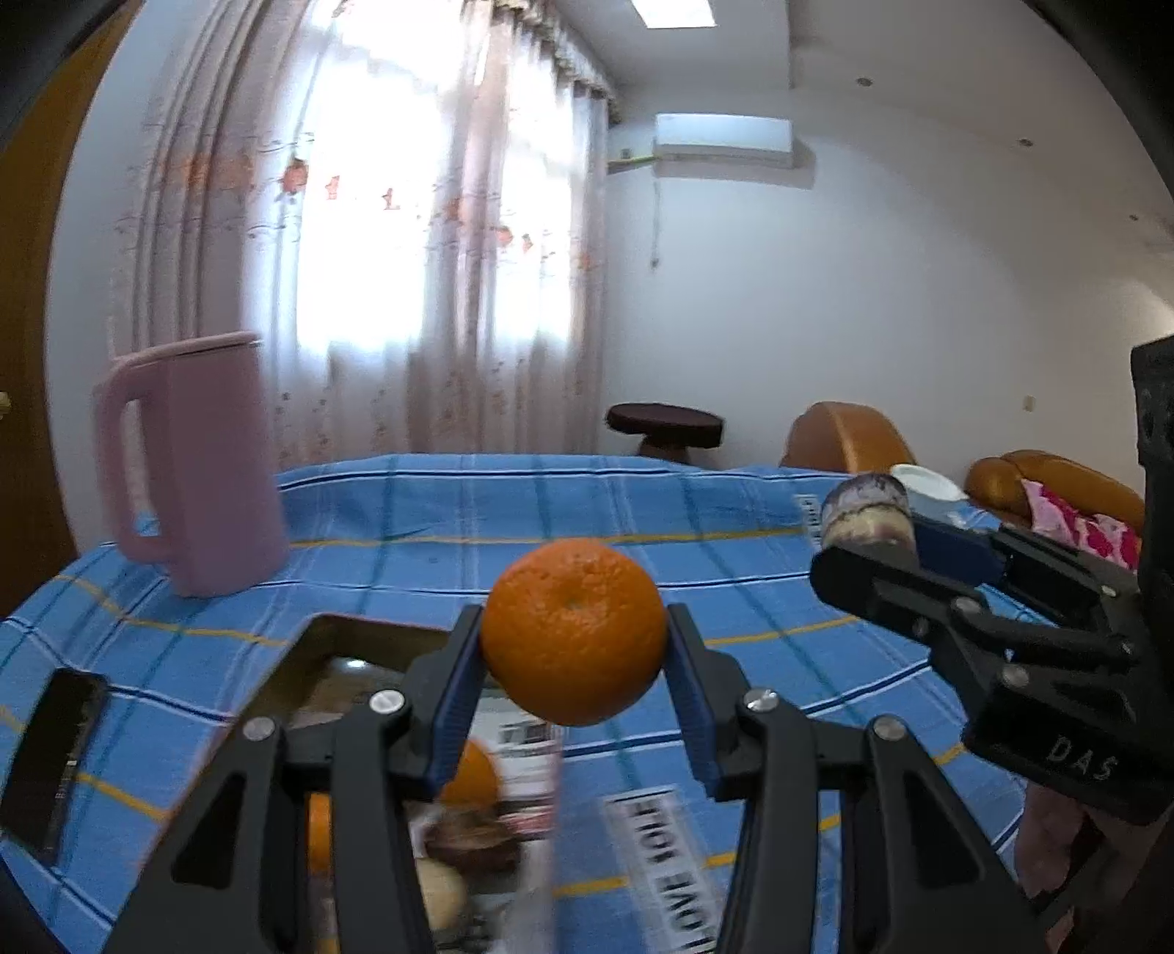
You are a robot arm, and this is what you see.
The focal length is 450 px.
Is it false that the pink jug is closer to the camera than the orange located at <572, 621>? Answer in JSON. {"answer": "yes"}
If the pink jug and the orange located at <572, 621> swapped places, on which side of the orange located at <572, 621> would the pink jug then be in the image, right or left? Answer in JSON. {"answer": "right"}
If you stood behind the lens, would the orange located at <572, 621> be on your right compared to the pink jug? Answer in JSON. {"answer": "yes"}
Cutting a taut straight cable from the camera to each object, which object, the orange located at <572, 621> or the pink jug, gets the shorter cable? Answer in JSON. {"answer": "the orange"}
